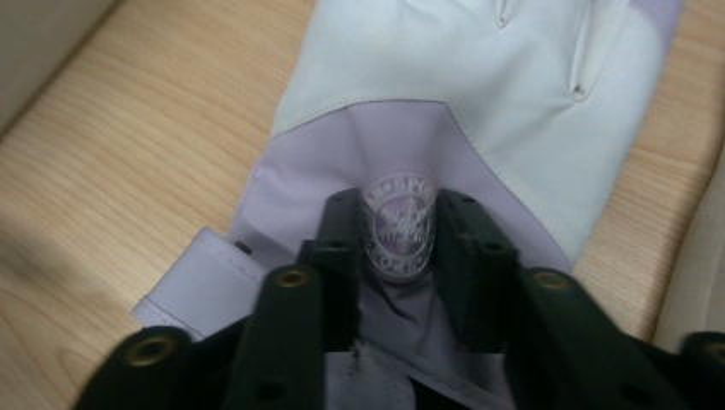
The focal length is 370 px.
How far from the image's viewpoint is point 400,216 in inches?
3.97

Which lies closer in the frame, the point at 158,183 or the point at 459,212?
the point at 459,212

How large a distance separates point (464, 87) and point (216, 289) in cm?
9.3

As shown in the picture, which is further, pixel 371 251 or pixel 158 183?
pixel 158 183

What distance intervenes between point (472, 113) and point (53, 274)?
0.190 m

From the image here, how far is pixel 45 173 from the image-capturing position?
0.182m

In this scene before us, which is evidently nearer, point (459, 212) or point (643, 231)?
point (459, 212)

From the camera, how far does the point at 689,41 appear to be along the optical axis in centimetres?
17.7

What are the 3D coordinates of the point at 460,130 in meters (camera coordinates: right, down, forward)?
(0.031, -0.023, 0.117)

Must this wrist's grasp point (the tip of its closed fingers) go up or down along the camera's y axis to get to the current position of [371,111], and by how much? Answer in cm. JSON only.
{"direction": "up", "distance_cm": 3.7}

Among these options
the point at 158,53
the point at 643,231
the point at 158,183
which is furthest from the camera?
the point at 158,53

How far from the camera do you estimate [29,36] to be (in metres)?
0.178

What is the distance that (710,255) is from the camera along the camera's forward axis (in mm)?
142

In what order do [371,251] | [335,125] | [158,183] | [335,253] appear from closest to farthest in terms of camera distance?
1. [335,253]
2. [371,251]
3. [335,125]
4. [158,183]

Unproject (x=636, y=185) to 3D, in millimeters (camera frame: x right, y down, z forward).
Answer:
(118, -8, 158)

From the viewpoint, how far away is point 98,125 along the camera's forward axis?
0.188 metres

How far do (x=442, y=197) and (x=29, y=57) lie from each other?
0.214m

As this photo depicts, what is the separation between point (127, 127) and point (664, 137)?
25.4 centimetres

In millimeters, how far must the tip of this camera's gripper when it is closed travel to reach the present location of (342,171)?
27

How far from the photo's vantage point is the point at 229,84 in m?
0.189

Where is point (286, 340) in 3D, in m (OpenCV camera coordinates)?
(-0.011, 0.020, 0.054)

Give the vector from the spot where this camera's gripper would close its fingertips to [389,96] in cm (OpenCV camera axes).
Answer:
(0.0, -4.2, 0.9)

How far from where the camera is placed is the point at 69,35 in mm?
194

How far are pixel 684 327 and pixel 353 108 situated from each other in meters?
0.144

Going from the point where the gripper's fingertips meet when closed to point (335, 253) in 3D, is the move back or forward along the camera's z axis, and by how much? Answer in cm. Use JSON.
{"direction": "back", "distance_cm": 3.7}

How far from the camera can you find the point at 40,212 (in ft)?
0.576

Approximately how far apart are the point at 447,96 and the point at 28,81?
0.209 metres
